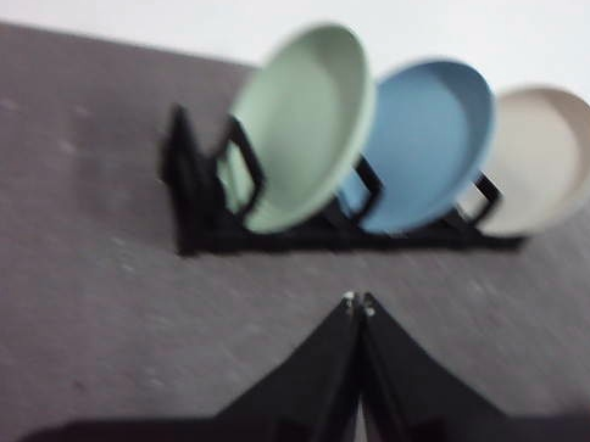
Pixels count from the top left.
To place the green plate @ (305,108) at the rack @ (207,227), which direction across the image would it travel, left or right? Left
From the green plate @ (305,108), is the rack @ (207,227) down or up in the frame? Down
